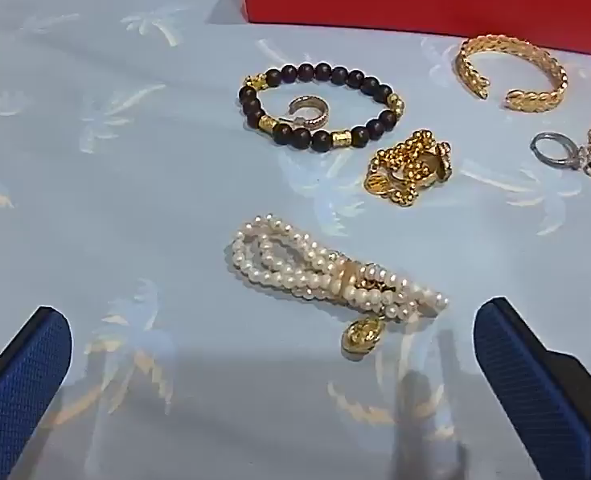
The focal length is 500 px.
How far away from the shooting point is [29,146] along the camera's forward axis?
0.664 ft

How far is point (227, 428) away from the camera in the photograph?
0.131 m

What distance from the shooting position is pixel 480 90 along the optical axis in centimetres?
21.4

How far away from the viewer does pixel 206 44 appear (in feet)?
0.817

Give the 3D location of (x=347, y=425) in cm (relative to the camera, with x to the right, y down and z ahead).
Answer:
(1.5, 5.2, 13.1)

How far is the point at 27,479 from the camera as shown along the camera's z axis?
0.388 ft

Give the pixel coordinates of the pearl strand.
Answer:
(337, 279)

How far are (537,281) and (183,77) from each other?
0.603 ft

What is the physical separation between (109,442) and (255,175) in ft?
0.363

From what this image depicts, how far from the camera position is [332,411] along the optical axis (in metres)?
0.134

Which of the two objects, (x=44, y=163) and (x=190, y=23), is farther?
(x=190, y=23)

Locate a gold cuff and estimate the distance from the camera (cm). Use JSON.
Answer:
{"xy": [510, 74], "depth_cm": 22.7}

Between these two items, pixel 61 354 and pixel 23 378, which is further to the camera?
pixel 61 354

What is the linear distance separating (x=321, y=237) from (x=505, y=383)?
0.087m

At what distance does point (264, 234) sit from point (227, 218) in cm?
1.8

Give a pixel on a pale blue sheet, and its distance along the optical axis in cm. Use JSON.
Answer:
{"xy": [27, 162], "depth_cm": 19.6}

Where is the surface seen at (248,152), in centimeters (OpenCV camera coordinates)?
(-1.9, -3.5, 19.6)

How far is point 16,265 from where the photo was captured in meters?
0.164

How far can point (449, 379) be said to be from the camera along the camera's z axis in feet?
0.450

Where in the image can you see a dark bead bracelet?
[321,116]

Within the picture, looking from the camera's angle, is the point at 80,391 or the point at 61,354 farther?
the point at 80,391
